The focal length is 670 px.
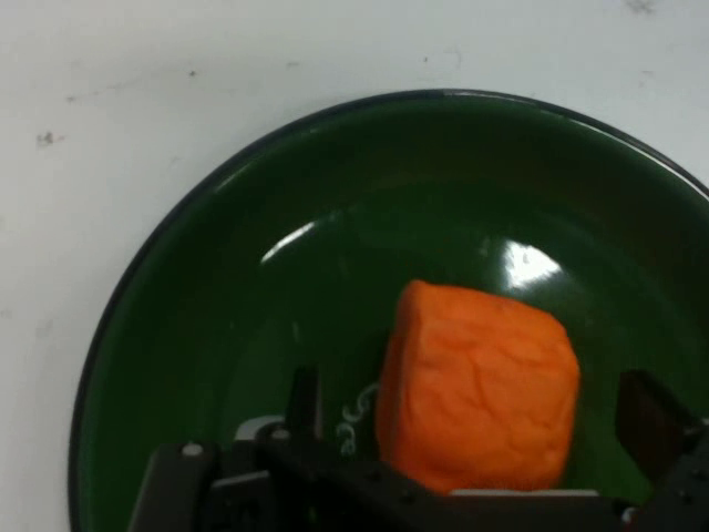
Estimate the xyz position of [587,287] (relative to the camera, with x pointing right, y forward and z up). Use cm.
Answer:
(8.3, 24.0, -0.8)

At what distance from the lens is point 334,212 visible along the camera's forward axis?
24.4 cm

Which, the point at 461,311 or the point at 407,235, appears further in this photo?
the point at 407,235

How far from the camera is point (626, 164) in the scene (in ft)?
0.751

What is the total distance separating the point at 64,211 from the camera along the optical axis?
9.78 inches

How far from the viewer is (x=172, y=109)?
10.16 inches

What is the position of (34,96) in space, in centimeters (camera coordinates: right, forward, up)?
(-12.3, 26.0, 6.5)

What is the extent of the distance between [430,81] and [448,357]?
12.4 cm

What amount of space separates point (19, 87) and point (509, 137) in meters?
0.186

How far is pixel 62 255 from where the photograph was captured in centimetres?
24.4

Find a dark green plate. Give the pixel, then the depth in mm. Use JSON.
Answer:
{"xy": [198, 333], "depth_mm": 227}

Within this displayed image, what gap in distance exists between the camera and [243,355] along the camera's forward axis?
234 millimetres

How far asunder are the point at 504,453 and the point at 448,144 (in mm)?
109

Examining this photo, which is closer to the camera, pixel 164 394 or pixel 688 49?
pixel 164 394

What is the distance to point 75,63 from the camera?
263 millimetres

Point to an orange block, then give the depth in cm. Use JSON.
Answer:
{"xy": [479, 388], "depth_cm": 18.4}

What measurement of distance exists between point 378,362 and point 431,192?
0.214 ft

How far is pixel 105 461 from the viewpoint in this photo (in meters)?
0.200
